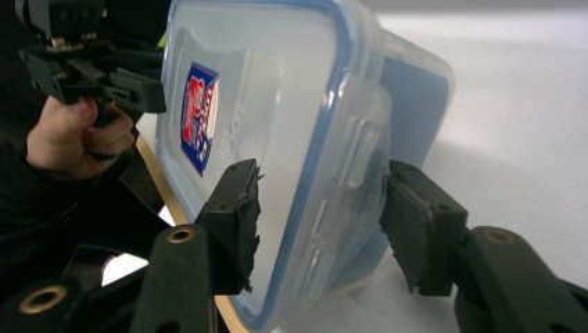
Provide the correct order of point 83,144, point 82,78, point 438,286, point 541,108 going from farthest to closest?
1. point 83,144
2. point 82,78
3. point 541,108
4. point 438,286

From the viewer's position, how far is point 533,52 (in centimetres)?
15.2

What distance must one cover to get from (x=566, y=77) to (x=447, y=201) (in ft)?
0.401

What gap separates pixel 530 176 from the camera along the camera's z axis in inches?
5.11

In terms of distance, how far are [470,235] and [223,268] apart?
56mm

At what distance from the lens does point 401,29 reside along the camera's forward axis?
8.44 inches

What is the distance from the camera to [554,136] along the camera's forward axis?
0.430 feet

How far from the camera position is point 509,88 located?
151 mm

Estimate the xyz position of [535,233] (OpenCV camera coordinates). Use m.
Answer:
(0.098, 0.027, 0.121)

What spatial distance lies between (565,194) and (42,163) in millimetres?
376

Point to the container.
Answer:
(278, 89)

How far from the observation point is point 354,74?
73 millimetres

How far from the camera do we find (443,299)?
13.1cm

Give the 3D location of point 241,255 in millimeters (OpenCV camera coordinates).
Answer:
(-13, 22, 73)

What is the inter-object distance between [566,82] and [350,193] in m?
0.129

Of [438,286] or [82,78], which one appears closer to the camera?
[438,286]

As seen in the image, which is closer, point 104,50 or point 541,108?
point 541,108

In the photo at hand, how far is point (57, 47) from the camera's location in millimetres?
232
